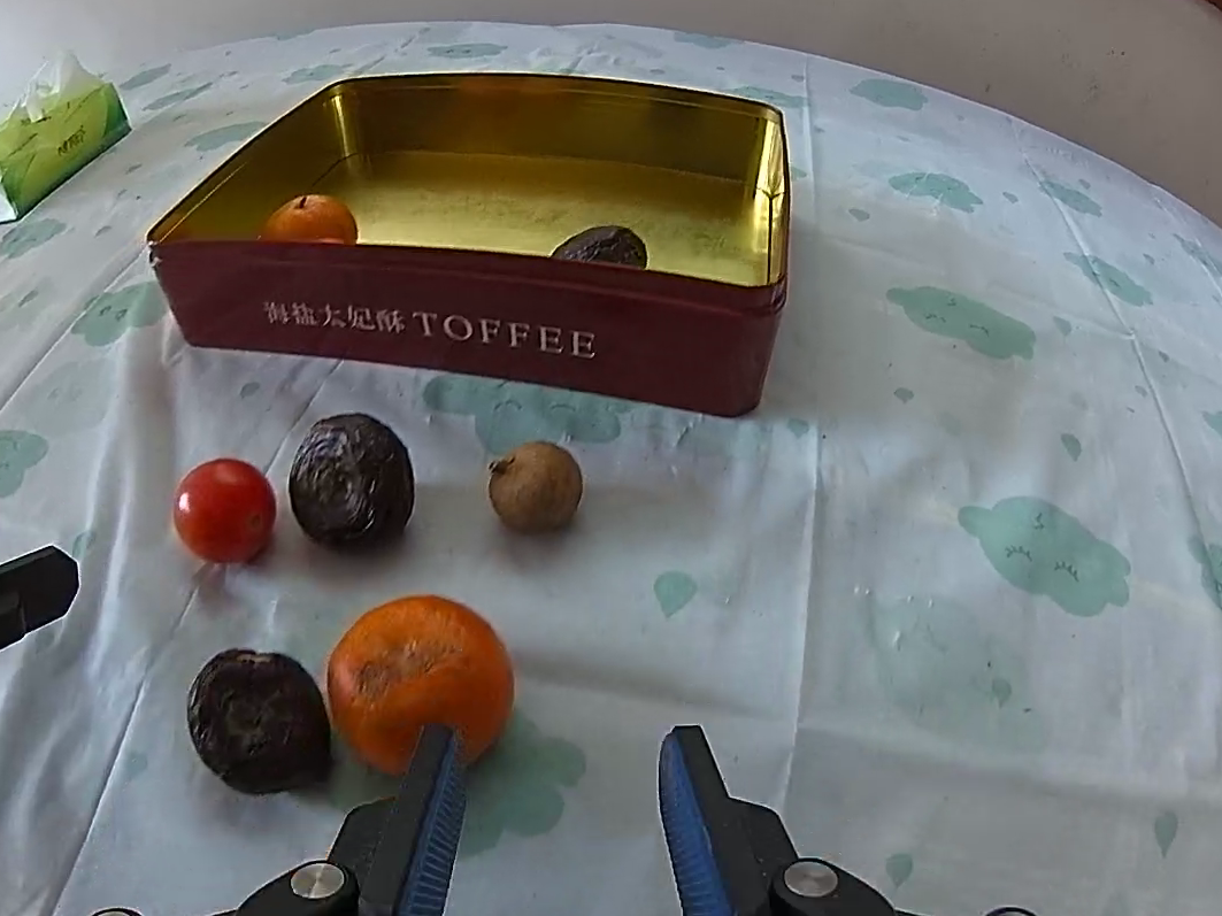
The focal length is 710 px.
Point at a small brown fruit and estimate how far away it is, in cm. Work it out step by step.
Location: (533, 487)
Endpoints: (487, 488), (583, 488)
Apparent span = 583 - 487 = 96 px
Actual span ≈ 2.6 cm
Distance from the camera = focal length · actual span / apparent span = 710 · 2.6 / 96 = 19.2 cm
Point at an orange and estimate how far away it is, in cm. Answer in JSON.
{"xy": [419, 683], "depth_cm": 14.4}
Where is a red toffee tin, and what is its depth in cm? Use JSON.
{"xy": [474, 338], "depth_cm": 22.4}
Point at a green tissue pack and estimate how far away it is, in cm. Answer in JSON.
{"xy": [43, 143], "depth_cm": 35.2}
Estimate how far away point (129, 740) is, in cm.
16.6
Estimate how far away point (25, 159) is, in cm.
34.2
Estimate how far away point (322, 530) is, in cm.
18.9
